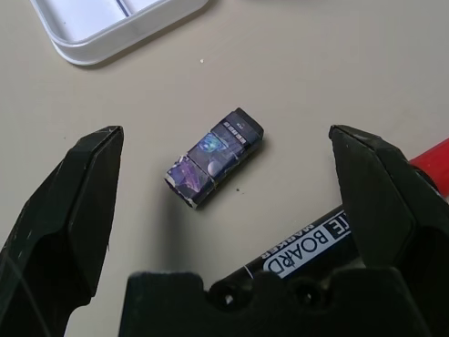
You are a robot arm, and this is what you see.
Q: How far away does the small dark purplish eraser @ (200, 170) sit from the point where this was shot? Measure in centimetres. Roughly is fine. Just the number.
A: 14
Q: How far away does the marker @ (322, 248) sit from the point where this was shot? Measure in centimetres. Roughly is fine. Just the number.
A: 12
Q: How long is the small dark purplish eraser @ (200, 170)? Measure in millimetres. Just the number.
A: 42
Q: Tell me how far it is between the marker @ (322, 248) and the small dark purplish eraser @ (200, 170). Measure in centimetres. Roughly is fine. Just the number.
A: 5
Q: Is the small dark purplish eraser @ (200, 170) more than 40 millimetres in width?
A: No
